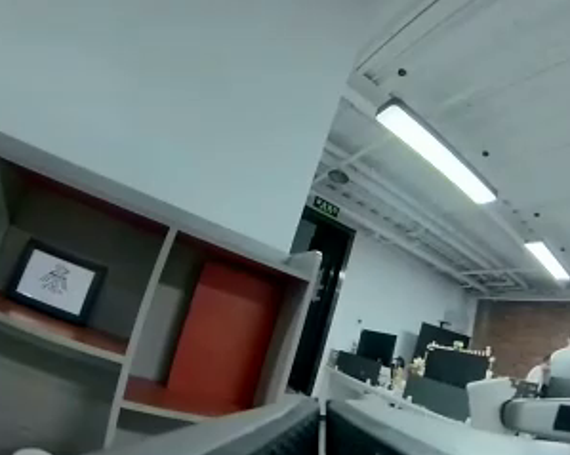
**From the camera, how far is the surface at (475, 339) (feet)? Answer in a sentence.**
From where the picture was taken, the surface at (475, 339) is about 13.8 feet away.

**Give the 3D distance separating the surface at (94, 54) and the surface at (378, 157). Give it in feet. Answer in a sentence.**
Taking depth into account, the surface at (94, 54) and the surface at (378, 157) are 8.1 feet apart.

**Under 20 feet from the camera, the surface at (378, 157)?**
yes

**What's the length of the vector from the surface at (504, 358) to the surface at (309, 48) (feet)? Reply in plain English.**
Straight-line distance, the surface at (504, 358) to the surface at (309, 48): 17.2 feet.

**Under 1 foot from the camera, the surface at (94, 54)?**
no

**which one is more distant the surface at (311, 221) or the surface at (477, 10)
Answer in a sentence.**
Checking the surface at (311, 221) against the surface at (477, 10), the farther from the camera turns out to be the surface at (311, 221).

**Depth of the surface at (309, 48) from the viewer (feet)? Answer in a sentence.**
The range from the camera to the surface at (309, 48) is 2.6 feet.

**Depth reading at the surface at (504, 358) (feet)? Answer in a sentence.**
From the lens, the surface at (504, 358) is about 11.8 feet away.

